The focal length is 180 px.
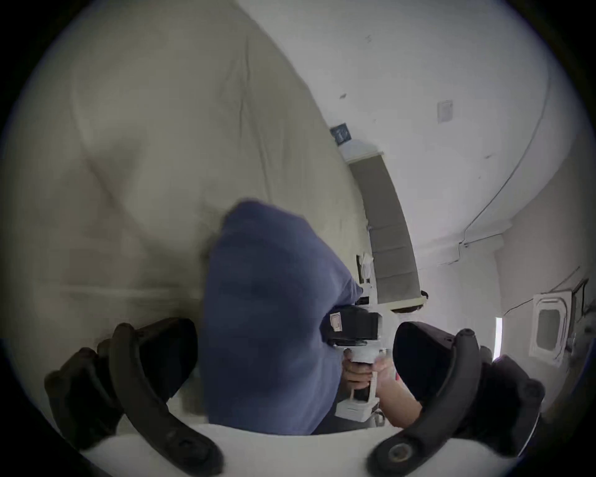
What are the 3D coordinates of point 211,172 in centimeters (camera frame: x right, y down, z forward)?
(-6.2, -4.8, 11.0)

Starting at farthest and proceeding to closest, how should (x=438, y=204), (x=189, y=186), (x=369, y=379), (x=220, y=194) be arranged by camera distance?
(x=438, y=204) → (x=369, y=379) → (x=220, y=194) → (x=189, y=186)

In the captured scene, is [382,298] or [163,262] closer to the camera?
[163,262]

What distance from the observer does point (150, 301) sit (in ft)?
0.197

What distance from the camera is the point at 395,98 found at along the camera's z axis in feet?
2.682

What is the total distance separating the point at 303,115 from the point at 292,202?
0.346m

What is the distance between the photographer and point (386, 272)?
98.5 cm

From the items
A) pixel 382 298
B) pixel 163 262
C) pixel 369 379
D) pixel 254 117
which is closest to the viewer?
pixel 163 262

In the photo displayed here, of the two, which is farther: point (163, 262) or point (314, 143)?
point (314, 143)

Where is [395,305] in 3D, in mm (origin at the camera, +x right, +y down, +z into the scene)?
(589, 402, 921)

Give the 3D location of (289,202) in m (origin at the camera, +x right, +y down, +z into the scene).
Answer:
(-0.011, -0.046, 0.215)

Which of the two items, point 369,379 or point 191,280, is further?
point 369,379

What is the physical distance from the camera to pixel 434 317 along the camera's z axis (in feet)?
11.309

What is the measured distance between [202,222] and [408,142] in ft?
5.529

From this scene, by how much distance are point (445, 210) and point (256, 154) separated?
337.4cm

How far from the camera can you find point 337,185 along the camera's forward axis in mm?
579

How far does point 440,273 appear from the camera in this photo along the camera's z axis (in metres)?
3.872

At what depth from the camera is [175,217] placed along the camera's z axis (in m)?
0.082

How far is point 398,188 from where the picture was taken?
70.68 inches

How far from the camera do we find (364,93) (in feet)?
2.684

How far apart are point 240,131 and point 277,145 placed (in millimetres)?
78

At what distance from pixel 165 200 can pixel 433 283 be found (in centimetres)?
552.1

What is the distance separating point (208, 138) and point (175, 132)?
0.030 meters
